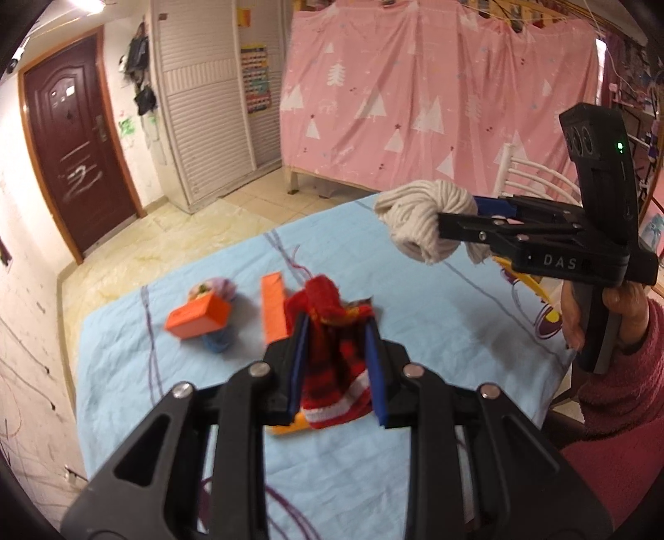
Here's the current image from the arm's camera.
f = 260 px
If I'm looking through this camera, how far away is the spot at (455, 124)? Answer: 110.7cm.
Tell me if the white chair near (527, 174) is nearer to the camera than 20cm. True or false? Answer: False.
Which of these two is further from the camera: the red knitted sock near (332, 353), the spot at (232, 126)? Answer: The spot at (232, 126).
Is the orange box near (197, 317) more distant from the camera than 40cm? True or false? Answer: False.
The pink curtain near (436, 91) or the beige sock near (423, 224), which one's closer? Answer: The beige sock.
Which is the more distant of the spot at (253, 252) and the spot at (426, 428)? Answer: The spot at (253, 252).
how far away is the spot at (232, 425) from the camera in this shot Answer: 5.2cm.
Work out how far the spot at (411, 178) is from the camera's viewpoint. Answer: 137.0cm.
